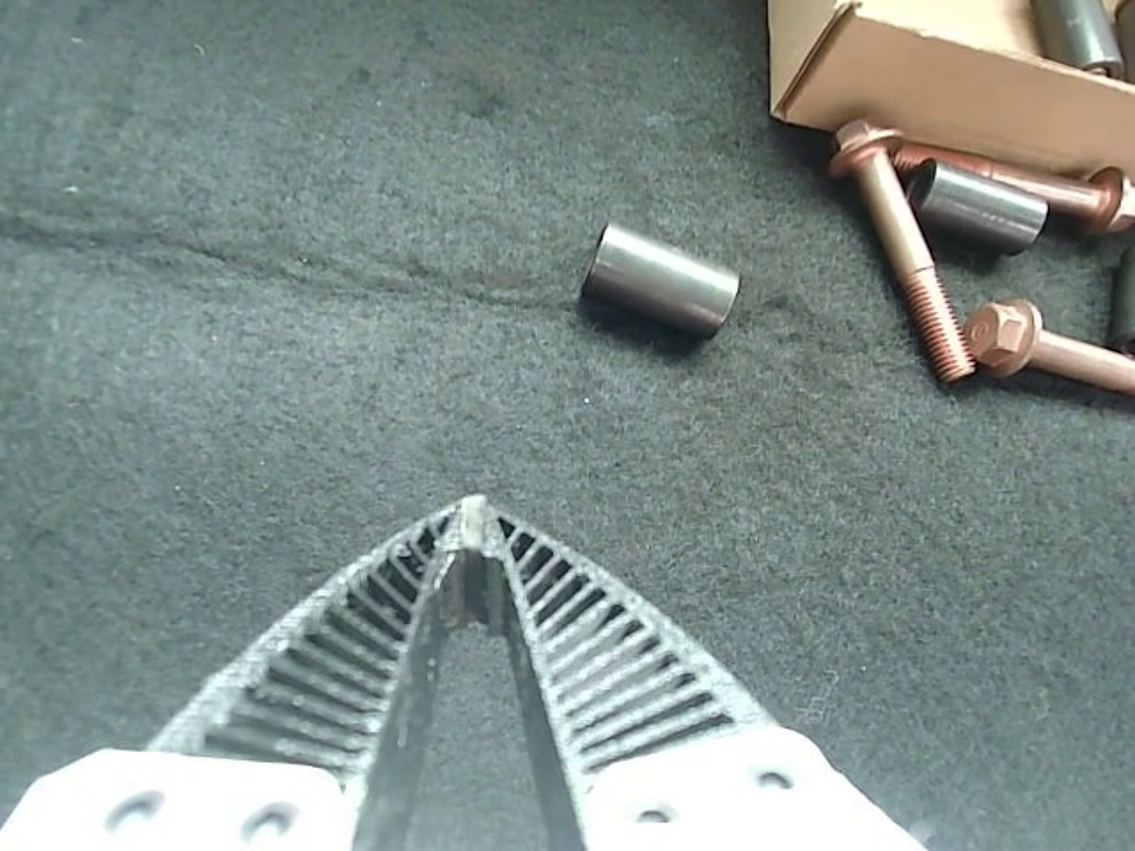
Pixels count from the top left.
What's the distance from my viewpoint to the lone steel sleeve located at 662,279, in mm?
181
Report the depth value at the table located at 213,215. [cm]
18
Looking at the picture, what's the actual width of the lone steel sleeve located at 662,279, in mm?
17
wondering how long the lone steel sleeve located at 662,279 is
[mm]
33
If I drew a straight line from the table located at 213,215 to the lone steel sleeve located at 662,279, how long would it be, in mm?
100
